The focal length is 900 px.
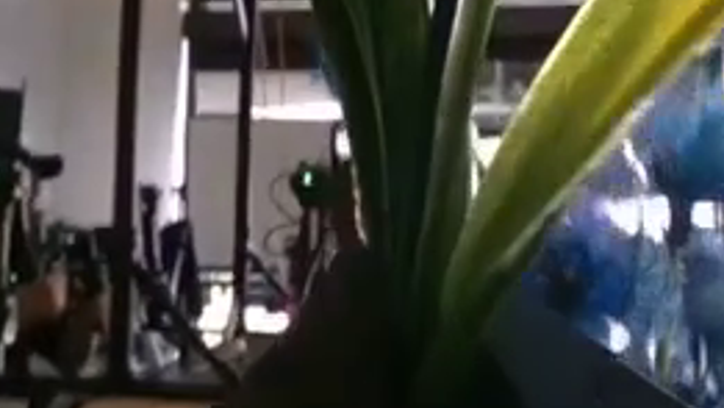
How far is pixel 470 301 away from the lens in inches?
3.51

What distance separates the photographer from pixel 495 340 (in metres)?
0.080

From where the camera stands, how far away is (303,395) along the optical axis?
0.070 metres

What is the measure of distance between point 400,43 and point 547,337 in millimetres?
39

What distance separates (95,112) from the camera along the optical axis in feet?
15.763

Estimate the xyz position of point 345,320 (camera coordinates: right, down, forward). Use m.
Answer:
(-0.002, 0.011, 0.083)

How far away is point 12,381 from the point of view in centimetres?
163.2

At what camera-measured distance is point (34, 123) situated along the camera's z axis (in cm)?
460.9

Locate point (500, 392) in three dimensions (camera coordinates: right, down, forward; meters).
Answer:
(0.011, 0.015, 0.074)

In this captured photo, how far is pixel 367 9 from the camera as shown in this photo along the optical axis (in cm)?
10.3

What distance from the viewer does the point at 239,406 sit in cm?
6.8

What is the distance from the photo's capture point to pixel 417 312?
100mm

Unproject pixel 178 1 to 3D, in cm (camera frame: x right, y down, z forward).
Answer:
(-108.9, -120.6, 524.4)
